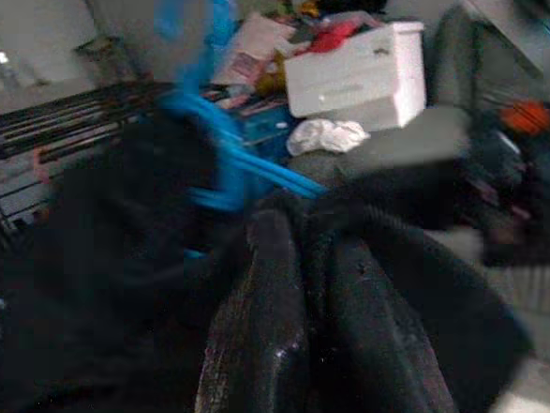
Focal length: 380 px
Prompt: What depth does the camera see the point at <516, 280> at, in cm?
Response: It's about 82.2 cm away.

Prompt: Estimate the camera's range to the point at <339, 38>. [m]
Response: 1.092 m, roughly.

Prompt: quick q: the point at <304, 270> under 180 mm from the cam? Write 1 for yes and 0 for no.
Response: 1

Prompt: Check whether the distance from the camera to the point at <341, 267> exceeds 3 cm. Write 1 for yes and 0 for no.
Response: 1

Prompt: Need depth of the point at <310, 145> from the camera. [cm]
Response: The camera is 113.0 cm from the point at <310, 145>.

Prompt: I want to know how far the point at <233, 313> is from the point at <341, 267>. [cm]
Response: About 2.1 cm, straight-line.

